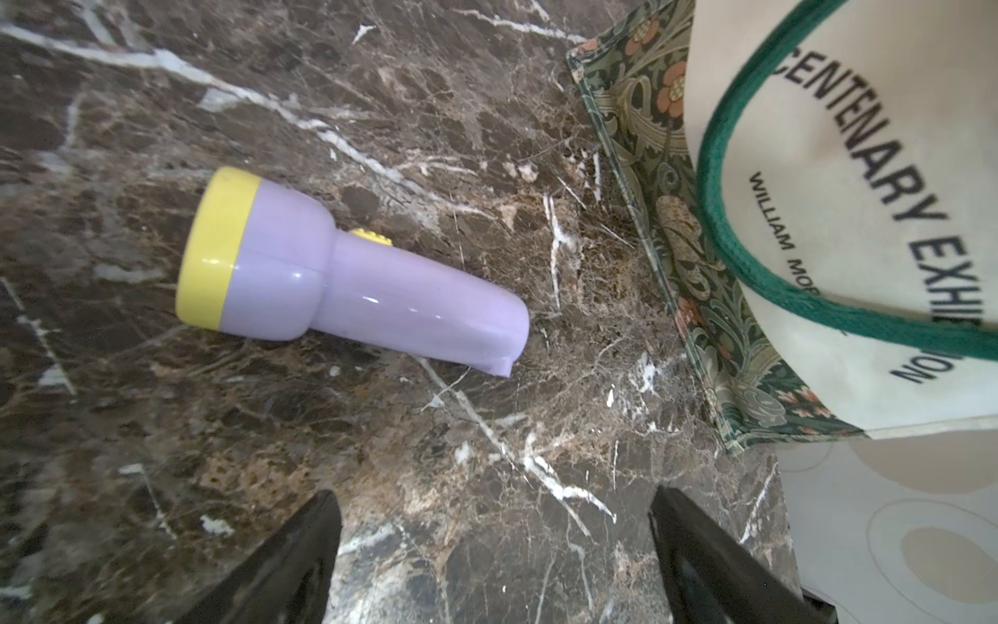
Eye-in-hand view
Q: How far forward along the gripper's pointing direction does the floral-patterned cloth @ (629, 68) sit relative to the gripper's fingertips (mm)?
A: Close to 232 millimeters.
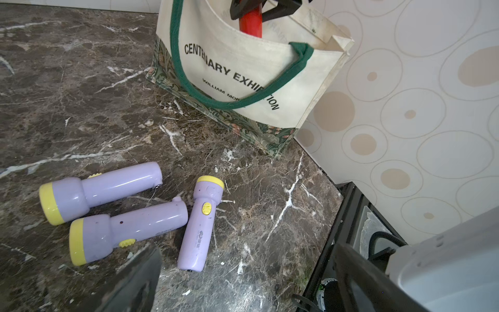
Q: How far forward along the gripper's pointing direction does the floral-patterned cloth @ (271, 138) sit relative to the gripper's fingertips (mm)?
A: Close to 304 millimeters.
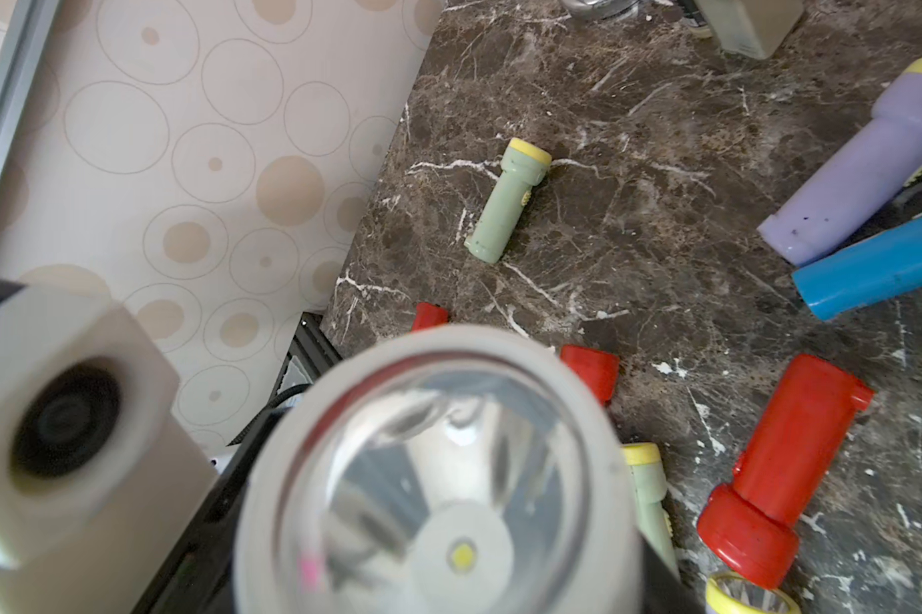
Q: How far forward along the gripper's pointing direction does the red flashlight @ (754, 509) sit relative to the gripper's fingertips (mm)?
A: Close to 103 millimeters.
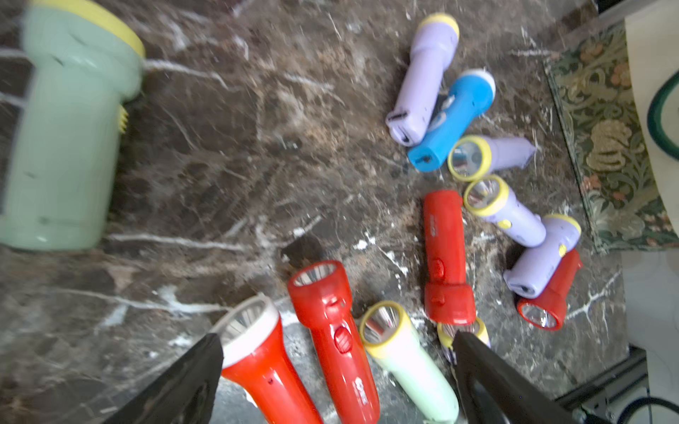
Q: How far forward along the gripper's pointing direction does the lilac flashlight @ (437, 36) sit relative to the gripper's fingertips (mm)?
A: Close to 219 millimeters.
